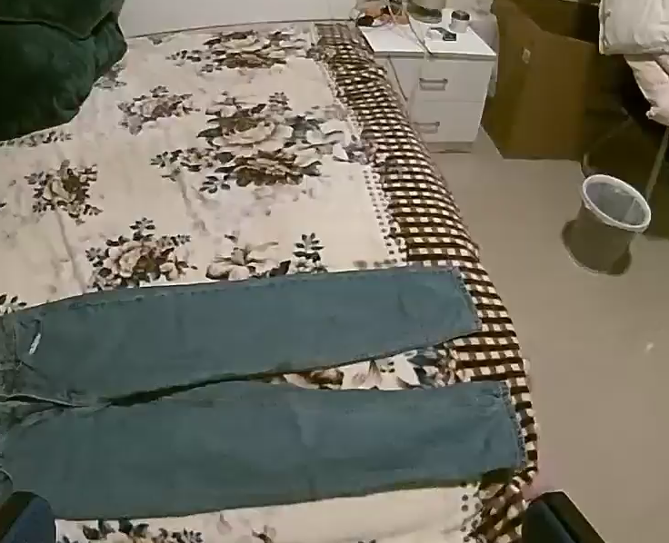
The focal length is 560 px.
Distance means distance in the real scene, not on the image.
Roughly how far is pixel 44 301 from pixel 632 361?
169.5cm

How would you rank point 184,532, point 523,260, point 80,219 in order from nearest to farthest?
point 184,532, point 80,219, point 523,260

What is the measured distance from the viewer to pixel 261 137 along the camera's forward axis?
1365 millimetres

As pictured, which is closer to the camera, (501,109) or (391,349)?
(391,349)

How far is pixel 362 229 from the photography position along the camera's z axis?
1145 millimetres

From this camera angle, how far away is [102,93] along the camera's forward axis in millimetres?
1537

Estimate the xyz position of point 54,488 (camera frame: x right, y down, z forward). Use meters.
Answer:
(-0.430, 0.327, 0.736)

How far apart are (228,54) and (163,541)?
1502mm

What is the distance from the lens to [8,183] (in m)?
1.24

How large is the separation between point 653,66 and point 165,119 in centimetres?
156.1

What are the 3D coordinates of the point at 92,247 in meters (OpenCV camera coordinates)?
(-0.501, -0.059, 1.089)

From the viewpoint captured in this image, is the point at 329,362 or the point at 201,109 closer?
the point at 329,362

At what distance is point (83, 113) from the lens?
1.46 metres

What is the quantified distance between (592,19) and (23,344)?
2.55 metres

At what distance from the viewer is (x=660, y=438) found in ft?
4.78

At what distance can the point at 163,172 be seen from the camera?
126.2 cm

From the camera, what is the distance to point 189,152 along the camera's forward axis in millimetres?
1319

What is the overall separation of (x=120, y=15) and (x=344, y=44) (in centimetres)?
81.9

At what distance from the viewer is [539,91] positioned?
6.642ft

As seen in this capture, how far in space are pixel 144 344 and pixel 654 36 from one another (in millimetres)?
1810

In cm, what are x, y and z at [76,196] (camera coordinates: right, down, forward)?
(-59.3, -18.7, 119.9)

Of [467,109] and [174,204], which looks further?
[467,109]

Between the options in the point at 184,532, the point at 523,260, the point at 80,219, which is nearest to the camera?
the point at 184,532
